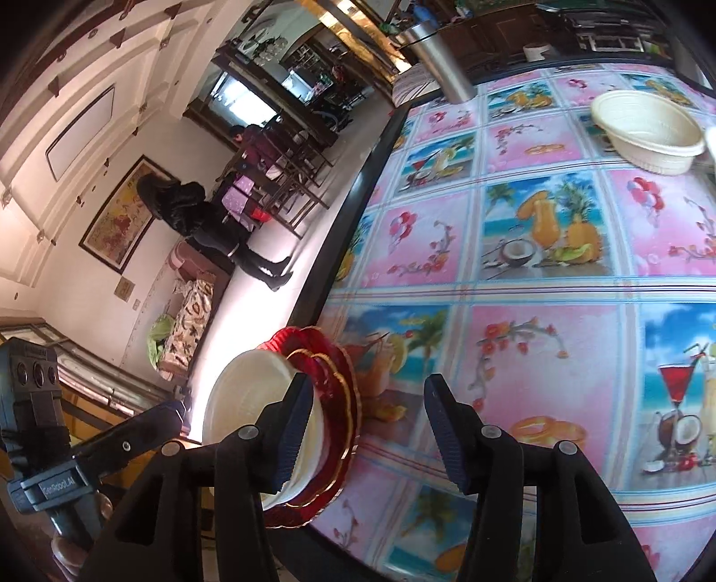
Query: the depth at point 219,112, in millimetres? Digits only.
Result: 3572
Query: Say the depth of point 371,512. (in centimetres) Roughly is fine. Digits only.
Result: 18
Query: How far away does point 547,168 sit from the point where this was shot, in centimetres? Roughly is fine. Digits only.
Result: 22
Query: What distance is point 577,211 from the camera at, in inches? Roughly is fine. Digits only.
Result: 7
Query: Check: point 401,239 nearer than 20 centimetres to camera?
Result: No
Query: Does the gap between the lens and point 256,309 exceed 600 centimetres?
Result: No
